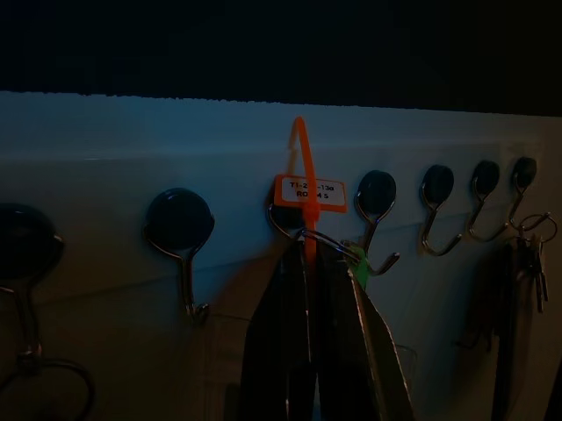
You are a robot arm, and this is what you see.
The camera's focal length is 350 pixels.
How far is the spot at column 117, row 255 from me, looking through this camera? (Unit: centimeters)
Looks like 10.3 centimeters.
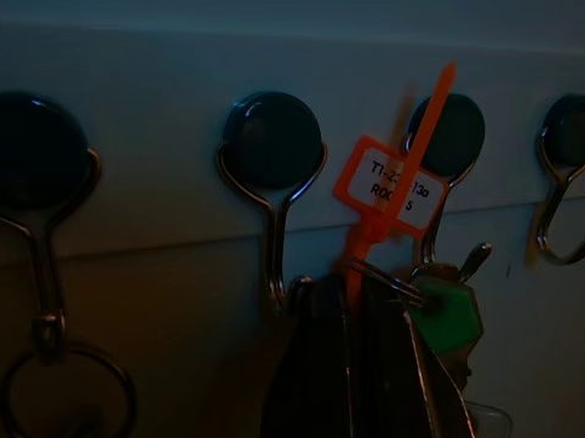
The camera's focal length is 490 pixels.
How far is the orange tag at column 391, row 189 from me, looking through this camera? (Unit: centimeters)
Looks like 11.1 centimeters.
